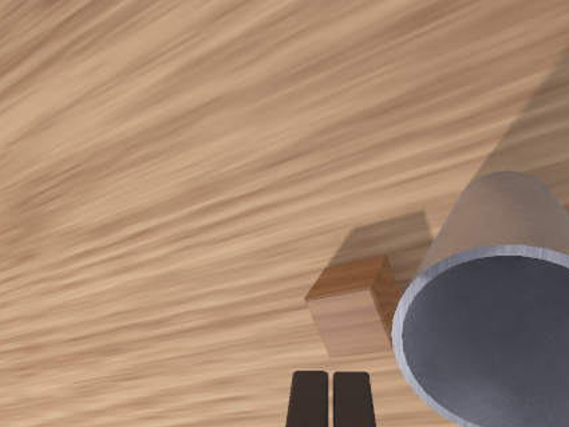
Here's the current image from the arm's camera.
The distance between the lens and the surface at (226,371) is 12.5 inches.
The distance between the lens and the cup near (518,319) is 6.8 inches.
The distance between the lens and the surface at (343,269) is 9.4 inches.
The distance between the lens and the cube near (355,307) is 8.4 inches.
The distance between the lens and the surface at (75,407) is 16.0 inches.
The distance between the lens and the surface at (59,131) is 11.6 inches.
